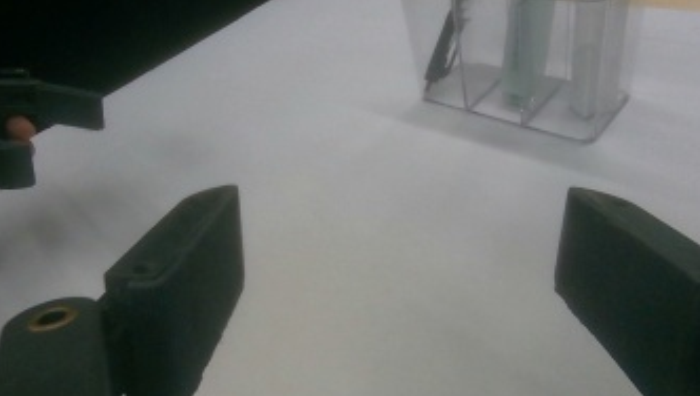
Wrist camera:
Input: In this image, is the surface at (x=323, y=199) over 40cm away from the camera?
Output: Nope
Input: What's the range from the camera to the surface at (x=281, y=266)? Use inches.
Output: 10.2in
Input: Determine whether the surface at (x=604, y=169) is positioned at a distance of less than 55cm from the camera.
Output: Yep
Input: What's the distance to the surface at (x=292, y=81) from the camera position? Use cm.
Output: 41.4cm
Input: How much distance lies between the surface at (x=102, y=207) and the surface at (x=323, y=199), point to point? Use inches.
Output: 7.0in
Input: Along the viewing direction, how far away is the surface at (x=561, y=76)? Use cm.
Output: 24.3cm
